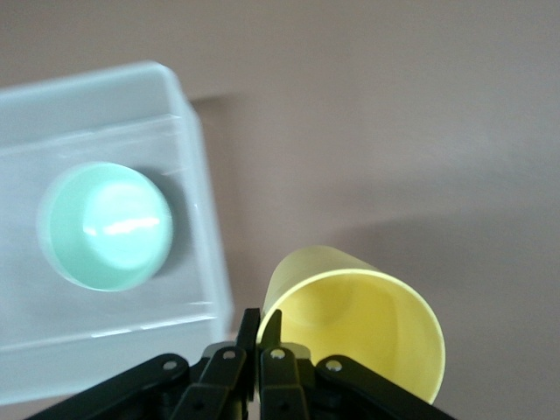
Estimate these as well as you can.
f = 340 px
The spot at (482, 127) has a depth from the camera of 0.348 m.
The spot at (98, 298) appears at a camera distance of 0.361 m.
distance from the spot at (96, 45) to the spot at (482, 127) is roughly 0.408 m
The z-distance from the camera to the spot at (96, 45) is 0.348 m.
The z-distance from the camera to the spot at (192, 36) is 0.346 m.
